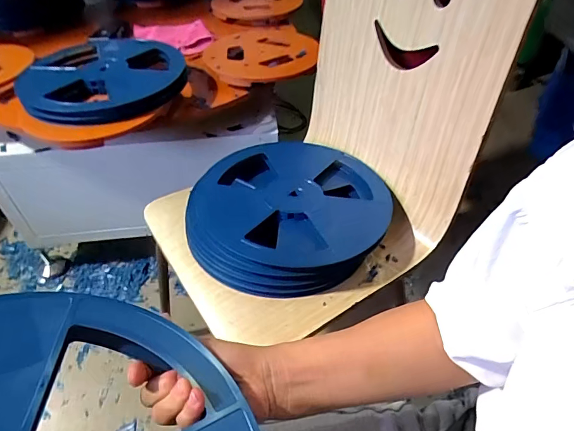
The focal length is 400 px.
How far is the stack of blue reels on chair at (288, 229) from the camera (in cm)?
69.6
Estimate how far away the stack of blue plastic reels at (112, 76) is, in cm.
83.0
